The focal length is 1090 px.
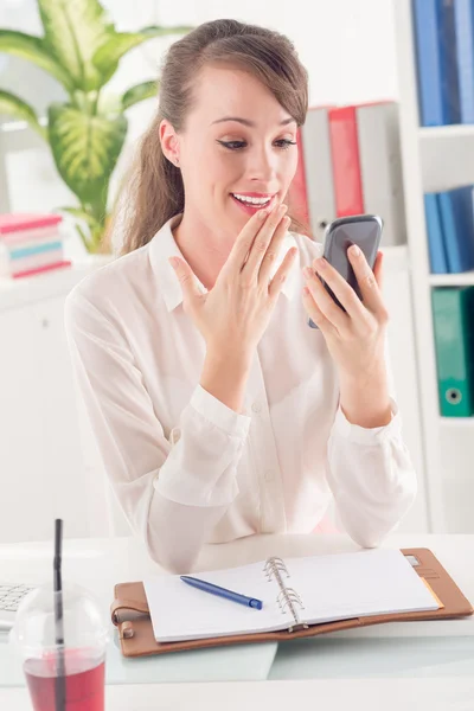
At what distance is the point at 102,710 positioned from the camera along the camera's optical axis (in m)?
0.97

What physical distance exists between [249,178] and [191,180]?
4.6 inches

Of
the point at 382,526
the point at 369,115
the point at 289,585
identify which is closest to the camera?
the point at 289,585

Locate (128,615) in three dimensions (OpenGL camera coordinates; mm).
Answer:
(-119, -286, -1199)

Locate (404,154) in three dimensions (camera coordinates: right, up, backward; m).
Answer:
(0.41, 0.49, -2.66)

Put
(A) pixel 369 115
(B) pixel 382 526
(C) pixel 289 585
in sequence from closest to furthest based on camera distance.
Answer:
(C) pixel 289 585 < (B) pixel 382 526 < (A) pixel 369 115

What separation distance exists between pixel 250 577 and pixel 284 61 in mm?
736

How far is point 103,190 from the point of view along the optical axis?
9.43 ft

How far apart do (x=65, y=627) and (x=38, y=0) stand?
7.24 feet

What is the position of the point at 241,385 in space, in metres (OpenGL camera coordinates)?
(0.01, -0.04, -1.43)

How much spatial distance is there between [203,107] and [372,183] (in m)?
1.21

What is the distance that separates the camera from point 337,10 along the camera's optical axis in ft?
9.84

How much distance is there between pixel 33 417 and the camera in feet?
9.02

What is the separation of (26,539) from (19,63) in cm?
145

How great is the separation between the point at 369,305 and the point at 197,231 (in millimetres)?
344

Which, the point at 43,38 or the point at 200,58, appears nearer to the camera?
the point at 200,58

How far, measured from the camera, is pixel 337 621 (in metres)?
1.15

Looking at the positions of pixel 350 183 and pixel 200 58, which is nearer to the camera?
pixel 200 58

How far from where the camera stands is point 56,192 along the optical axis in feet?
11.1

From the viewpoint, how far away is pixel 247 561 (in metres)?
1.37

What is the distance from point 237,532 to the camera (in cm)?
156

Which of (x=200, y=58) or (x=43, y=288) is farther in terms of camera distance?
(x=43, y=288)

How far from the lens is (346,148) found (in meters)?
2.73
